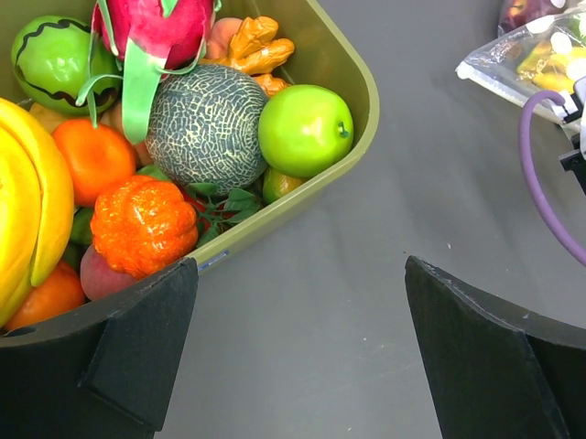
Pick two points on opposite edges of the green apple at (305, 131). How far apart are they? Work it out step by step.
Physical size ~ 7.8 cm
Endpoints: (258, 131), (353, 131)
Size in the image = 353 - 258 = 95 px
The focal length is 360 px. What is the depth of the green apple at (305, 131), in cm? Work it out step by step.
Distance = focal length * physical size / size in the image = 360 * 7.8 / 95 = 29.6 cm
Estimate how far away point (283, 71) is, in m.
0.404
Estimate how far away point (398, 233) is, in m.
0.438
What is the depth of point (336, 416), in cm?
37.6
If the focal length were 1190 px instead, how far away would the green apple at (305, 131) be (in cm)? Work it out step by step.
Distance = focal length * physical size / size in the image = 1190 * 7.8 / 95 = 97.7 cm
